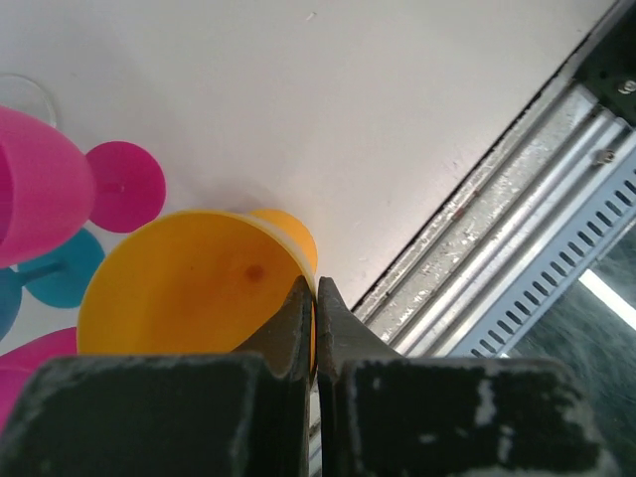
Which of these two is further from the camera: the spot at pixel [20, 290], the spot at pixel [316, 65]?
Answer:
spot at pixel [316, 65]
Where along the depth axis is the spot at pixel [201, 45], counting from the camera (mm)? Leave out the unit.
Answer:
304
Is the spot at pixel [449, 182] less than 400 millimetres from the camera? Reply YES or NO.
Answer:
YES
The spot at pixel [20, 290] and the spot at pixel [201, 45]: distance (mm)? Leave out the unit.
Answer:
219
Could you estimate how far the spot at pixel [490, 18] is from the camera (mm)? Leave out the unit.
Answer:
303
